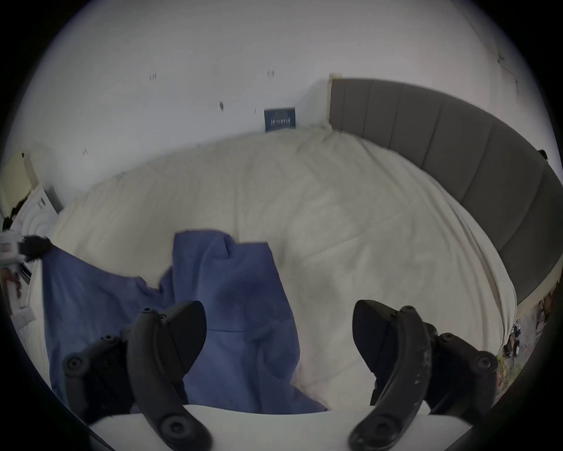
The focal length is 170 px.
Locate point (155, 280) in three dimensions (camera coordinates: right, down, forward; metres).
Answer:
(-0.204, 0.088, 0.209)

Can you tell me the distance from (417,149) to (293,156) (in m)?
0.382

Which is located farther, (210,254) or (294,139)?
(294,139)

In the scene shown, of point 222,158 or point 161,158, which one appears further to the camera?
point 161,158

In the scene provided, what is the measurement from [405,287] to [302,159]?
40.6 cm

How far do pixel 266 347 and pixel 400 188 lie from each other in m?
0.414

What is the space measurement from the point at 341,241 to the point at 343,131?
0.649 meters

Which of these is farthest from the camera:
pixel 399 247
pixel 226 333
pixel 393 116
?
pixel 393 116

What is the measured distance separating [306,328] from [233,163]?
0.467m

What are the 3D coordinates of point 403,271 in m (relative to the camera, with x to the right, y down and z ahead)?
(0.186, 0.070, 0.204)

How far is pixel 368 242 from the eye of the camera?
0.245m

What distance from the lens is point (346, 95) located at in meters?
0.575

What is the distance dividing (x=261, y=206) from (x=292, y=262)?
134mm

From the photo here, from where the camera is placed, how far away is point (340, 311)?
0.594 feet

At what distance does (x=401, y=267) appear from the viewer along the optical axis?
209 millimetres

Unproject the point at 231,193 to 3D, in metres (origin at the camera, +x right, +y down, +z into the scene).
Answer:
(-0.112, -0.074, 0.356)

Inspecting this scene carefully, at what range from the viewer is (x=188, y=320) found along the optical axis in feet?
0.242

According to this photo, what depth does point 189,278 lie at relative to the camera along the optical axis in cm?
20.1

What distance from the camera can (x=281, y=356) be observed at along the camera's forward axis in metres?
0.140

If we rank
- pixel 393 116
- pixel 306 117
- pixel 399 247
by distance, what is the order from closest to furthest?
pixel 399 247, pixel 393 116, pixel 306 117

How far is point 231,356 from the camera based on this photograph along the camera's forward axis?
142 mm

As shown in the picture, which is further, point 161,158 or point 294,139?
point 161,158

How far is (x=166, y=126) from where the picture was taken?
0.646 meters
